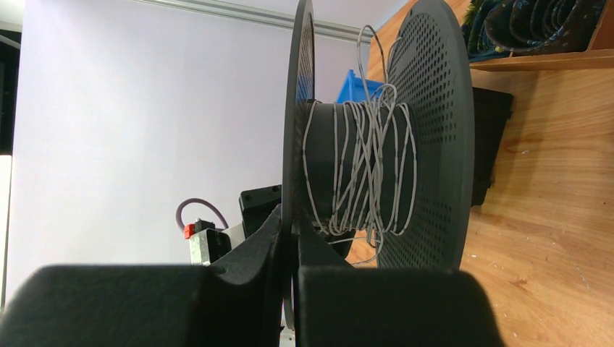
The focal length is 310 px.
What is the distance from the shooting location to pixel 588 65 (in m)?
0.282

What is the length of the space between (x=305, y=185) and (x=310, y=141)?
0.024 metres

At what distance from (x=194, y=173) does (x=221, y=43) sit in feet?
1.265

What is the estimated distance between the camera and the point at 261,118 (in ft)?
3.041

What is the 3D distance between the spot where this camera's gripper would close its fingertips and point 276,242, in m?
0.051

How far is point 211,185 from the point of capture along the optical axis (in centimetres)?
92.1

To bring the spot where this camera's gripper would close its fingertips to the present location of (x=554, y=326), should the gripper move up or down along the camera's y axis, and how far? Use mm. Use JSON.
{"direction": "down", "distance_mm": 133}

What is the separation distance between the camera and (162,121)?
34.99 inches

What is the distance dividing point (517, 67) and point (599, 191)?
0.156 metres

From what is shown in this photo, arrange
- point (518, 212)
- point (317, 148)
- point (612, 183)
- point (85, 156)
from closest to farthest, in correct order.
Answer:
point (317, 148), point (612, 183), point (518, 212), point (85, 156)

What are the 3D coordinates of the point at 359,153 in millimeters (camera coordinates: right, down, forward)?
(30, -10, 172)

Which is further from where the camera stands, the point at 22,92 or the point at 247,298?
the point at 22,92

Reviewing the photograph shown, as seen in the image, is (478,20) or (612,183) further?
(478,20)

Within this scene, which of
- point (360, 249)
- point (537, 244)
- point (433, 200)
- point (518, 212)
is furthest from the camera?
point (360, 249)

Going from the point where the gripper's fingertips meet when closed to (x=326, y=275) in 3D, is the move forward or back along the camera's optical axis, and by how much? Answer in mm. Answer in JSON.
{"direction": "back", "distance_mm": 116}

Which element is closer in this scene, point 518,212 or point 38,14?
point 518,212

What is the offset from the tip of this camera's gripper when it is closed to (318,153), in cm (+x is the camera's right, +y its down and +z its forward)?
(1.4, -2.9, 2.3)

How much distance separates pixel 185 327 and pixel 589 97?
39.8 cm

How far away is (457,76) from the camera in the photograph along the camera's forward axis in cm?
13.2

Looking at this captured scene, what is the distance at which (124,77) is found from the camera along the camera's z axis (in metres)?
0.867

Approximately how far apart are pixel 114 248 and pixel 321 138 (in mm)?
946

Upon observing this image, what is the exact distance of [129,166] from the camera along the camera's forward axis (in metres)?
0.886

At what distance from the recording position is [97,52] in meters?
0.853

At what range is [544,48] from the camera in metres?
0.268

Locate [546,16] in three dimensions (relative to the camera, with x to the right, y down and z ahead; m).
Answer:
(0.237, -0.151, 0.301)

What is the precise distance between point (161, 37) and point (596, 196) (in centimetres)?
98.0

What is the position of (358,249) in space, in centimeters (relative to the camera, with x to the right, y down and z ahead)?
(14.4, 20.6, 82.1)
